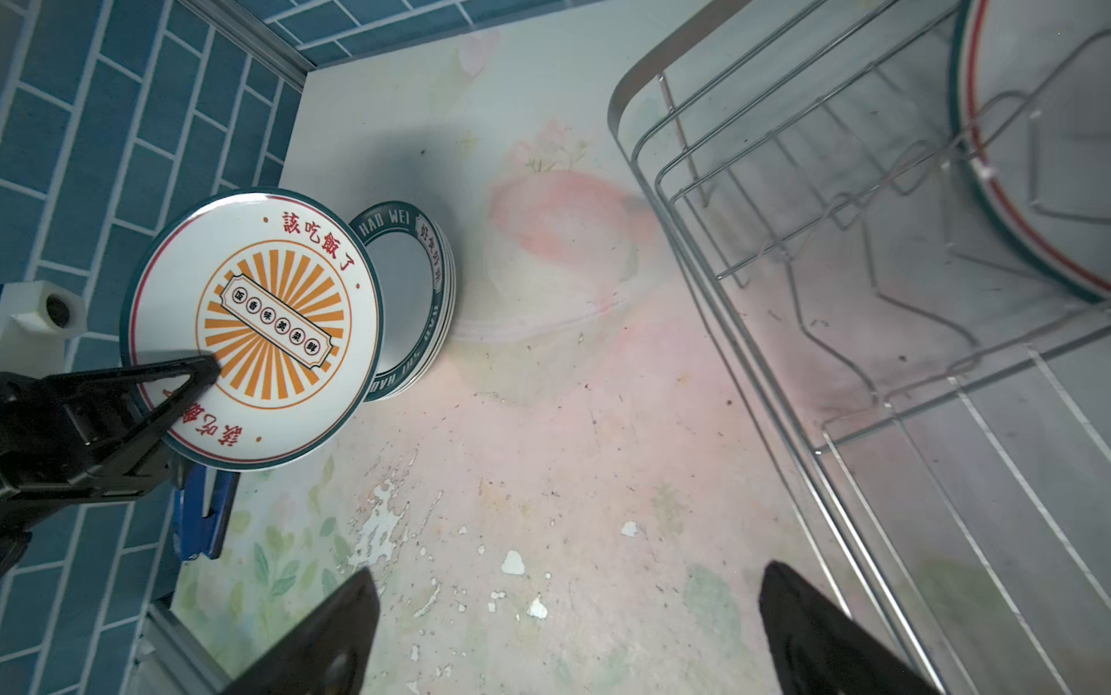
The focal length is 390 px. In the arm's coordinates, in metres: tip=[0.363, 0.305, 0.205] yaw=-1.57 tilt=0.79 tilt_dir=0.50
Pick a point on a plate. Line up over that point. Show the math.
Plate: pixel (256, 283)
Where the gripper would land: (685, 501)
Gap right in the picture ~ -0.253 m
Gap up in the picture ~ 0.137 m
Picture right, in the arm's axes = (cos(yaw), sin(yaw)) = (cos(-1.57), sin(-1.57)) = (0.001, -1.000)
Picture up, in the arm's axes = (-sin(yaw), cos(yaw)) = (1.000, 0.001)
Move = gap right * picture right + gap up * picture up = -0.253 * (0.001, -1.000) + 0.137 * (1.000, 0.001) = (0.137, 0.253) m
New position = tip + move = (0.363, 0.305) + (0.137, 0.253) = (0.500, 0.558) m
Length of the move = sqrt(0.137**2 + 0.253**2) = 0.288 m
Lined up already (within 0.02 m)? 0.288 >= 0.02, so no
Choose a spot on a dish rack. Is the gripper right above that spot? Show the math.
Dish rack: pixel (916, 363)
Where the gripper would land: (685, 501)
Gap right in the picture ~ 0.132 m
Gap up in the picture ~ 0.075 m
Picture right, in the arm's axes = (cos(yaw), sin(yaw)) = (cos(-1.57), sin(-1.57)) = (0.001, -1.000)
Picture up, in the arm's axes = (-sin(yaw), cos(yaw)) = (1.000, 0.001)
Move = gap right * picture right + gap up * picture up = 0.132 * (0.001, -1.000) + 0.075 * (1.000, 0.001) = (0.075, -0.132) m
New position = tip + move = (0.363, 0.305) + (0.075, -0.132) = (0.438, 0.173) m
Length of the move = sqrt(0.075**2 + (-0.132)**2) = 0.152 m
Lined up (within 0.02 m)? 0.152 >= 0.02, so no
